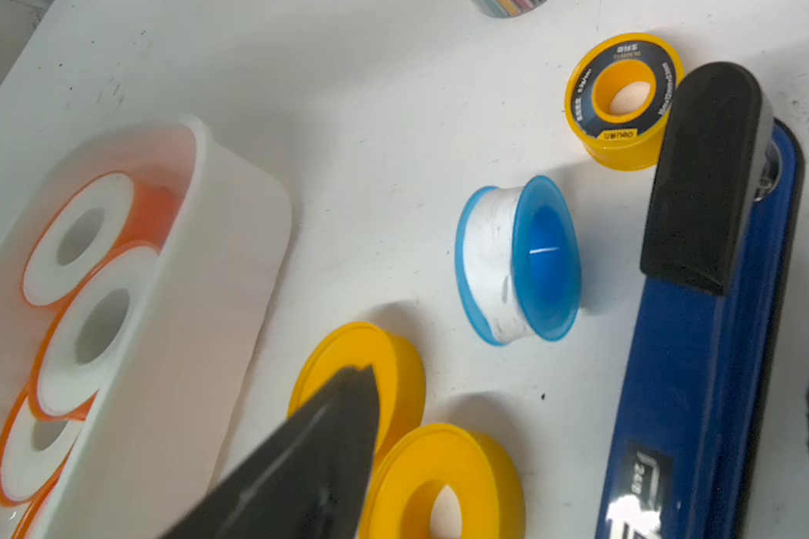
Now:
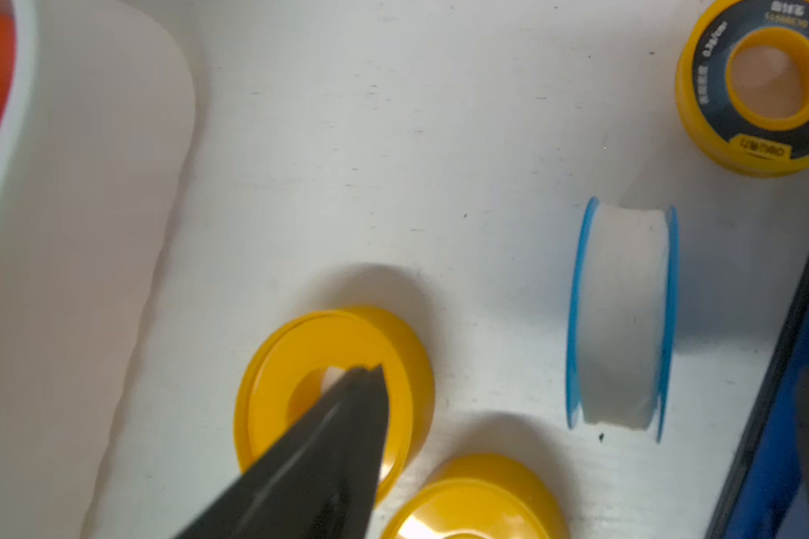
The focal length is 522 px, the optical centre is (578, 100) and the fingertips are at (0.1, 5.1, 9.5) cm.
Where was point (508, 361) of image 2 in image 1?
[475, 352]
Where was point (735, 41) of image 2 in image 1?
[596, 77]
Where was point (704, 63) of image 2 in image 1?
[578, 96]
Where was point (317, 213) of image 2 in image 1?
[358, 277]
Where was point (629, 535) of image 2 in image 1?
[567, 479]
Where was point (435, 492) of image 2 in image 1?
[405, 448]
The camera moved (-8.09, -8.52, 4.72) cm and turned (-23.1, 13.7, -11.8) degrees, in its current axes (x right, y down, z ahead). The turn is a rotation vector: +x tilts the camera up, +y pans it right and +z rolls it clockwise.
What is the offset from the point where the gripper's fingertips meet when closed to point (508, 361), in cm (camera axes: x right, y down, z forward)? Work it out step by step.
Same point in image 1: (475, 352)
Lens distortion: small
Without the rotation = (475, 352) rotated by (23.1, -13.7, 11.8) degrees = (324, 97)
Shift in y = 97 − 361 = -264 px
Pixels from centre = 97 − 100 = -3 px
Depth = (focal length × move down − pixels from centre × move ahead) ÷ shift = (522 × (-8.52) − (-3) × 4.72) ÷ (-264) = (-4447.44 − (-14.16)) ÷ (-264) = -4433.28 ÷ (-264) = 16.8 cm
Right of the camera ≈ -2.3 cm
Down from the camera ≈ 7.8 cm
From the fingertips = (right, down, depth) − fingertips = (-2.3, 7.8, 16.8) − (0.1, 5.1, 9.5) = (-2.4, 2.7, 7.3) cm
Is that point where the fingertips would close? no
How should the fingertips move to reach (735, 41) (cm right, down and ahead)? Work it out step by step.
Same point in image 1: (596, 77)
Lens distortion: small
Without the rotation = (596, 77) rotated by (23.1, -13.7, 11.8) degrees = (493, -162)
Shift in x = 493 − 735 = -242 px
Pixels from centre = 493 − 578 = -85 px
Depth = (focal length × move right − pixels from centre × move ahead) ÷ shift = (522 × (-8.09) − (-85) × 4.72) ÷ (-242) = (-4222.98 − (-401.2)) ÷ (-242) = -3821.78 ÷ (-242) = 15.8 cm
Right of the camera = (x − centre x) × depth ÷ focal length = (735 − 578) × 15.8 ÷ 522 = 4.8 cm
Down from the camera = (y − centre y) × depth ÷ focal length = (41 − 100) × 15.8 ÷ 522 = -1.8 cm
From the fingertips = (right, down, depth) − fingertips = (4.8, -1.8, 15.8) − (0.1, 5.1, 9.5) = (4.7, -6.9, 6.3) cm
Is that point where the fingertips would close? no
